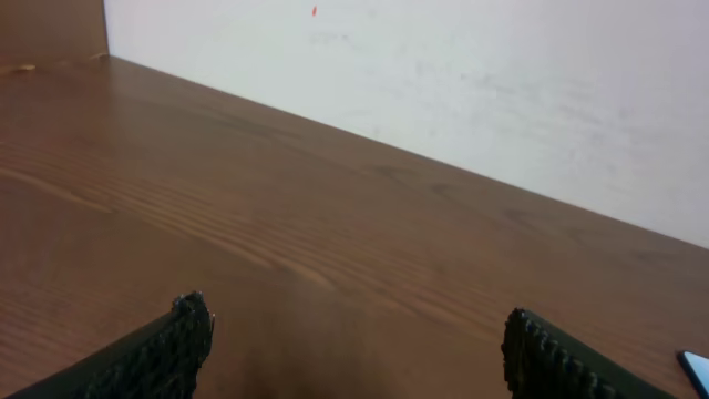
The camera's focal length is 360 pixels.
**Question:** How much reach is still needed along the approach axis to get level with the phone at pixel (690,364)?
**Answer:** 6.7 inches

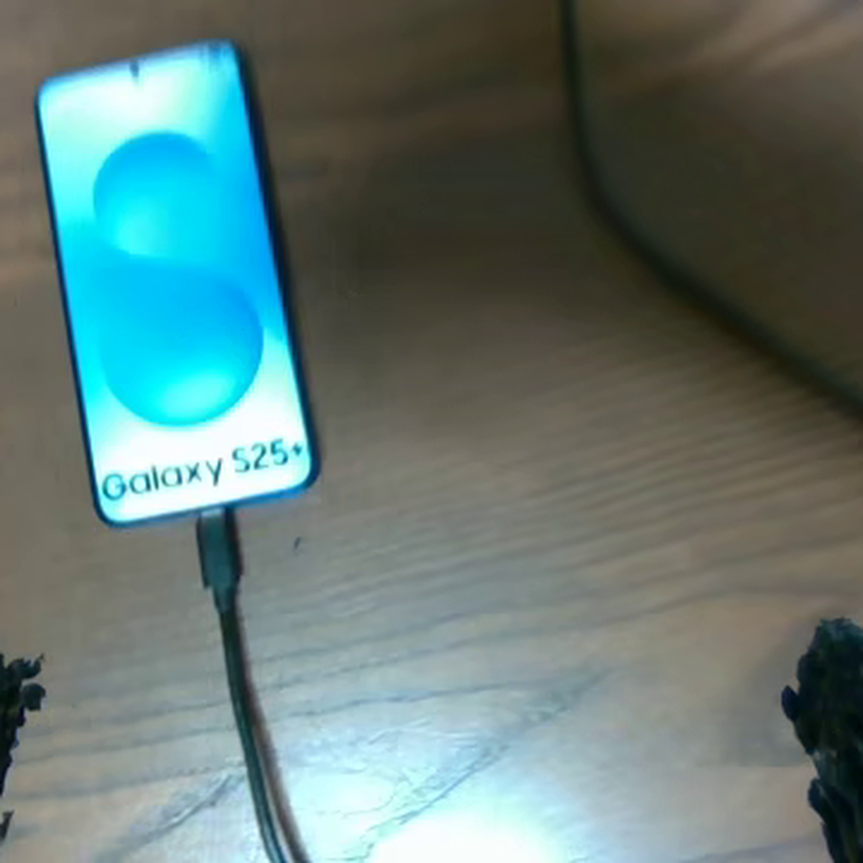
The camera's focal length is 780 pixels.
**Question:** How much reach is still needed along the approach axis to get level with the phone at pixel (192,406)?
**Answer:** 6.3 inches

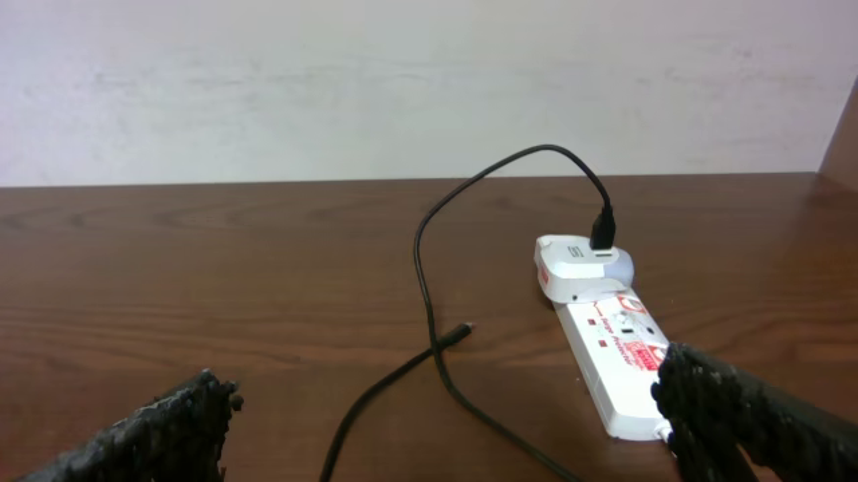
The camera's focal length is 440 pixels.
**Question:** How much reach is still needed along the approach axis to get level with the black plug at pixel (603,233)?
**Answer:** 9.4 inches

